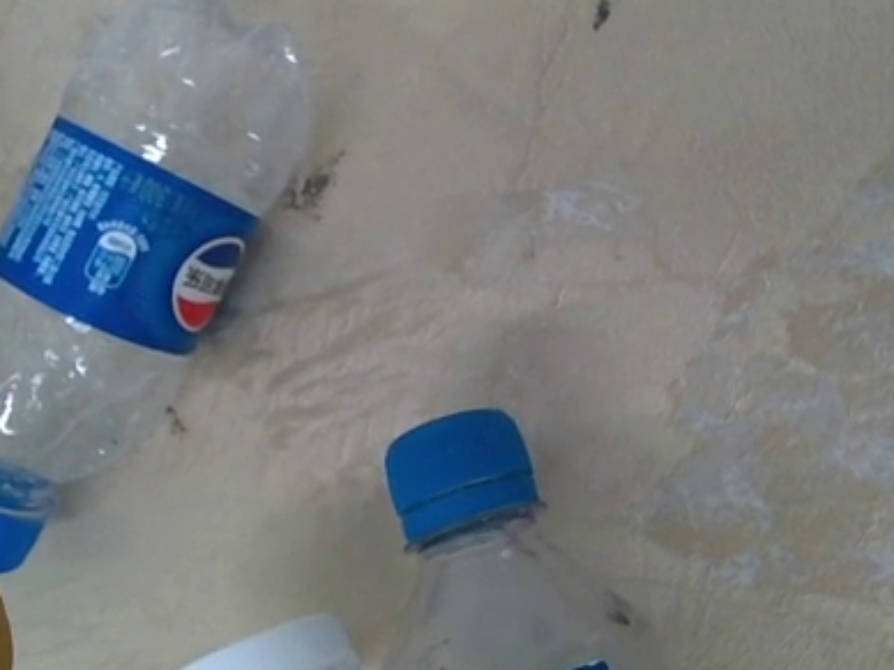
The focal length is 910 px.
In the photo, compared with the blue cap at (461,468), is the blue-labelled bottle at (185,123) down or up?

up

The gripper should back off from the blue-labelled bottle; which way should it move sideways?

right

Going by the photo, to move the blue-labelled bottle to where the blue cap at (461,468) is, would you go right or left?

right

